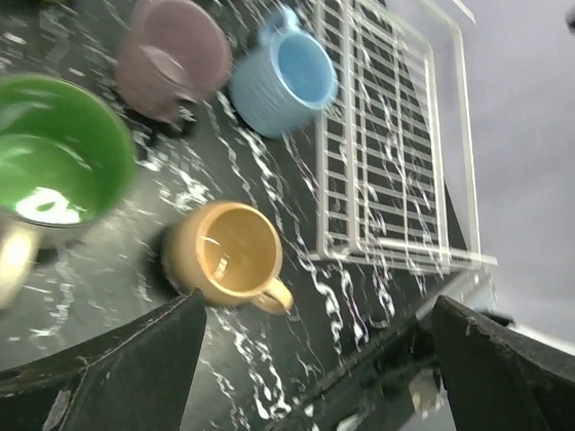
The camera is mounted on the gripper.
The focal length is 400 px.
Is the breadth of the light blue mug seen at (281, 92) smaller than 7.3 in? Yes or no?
yes

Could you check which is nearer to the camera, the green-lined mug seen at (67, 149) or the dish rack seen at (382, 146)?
the green-lined mug

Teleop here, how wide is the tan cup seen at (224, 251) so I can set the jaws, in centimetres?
~10.7 cm

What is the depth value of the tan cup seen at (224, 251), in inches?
~16.5 in

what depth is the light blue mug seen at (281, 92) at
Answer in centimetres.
~43.1 cm

